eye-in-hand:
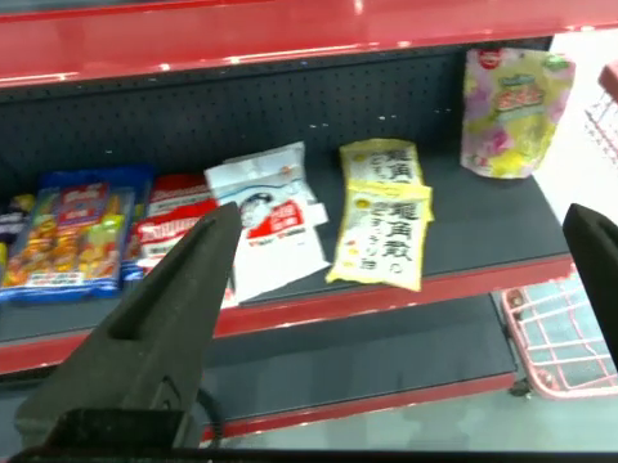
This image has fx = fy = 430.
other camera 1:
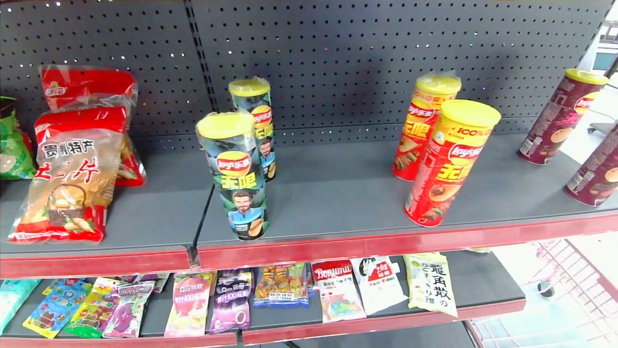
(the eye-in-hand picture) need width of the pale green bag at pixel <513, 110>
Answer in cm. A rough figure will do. Maybe 15cm.
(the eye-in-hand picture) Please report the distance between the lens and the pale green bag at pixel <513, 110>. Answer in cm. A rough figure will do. That's 67cm.
